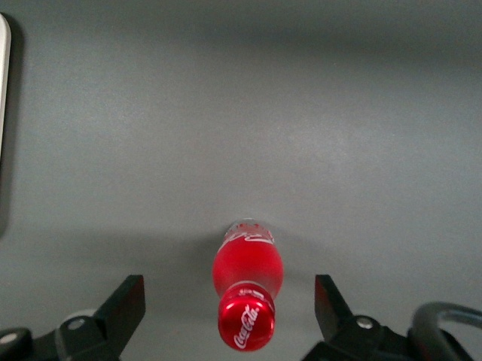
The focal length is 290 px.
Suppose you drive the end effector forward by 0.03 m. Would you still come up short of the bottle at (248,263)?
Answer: No
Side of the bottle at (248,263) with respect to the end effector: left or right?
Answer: Right
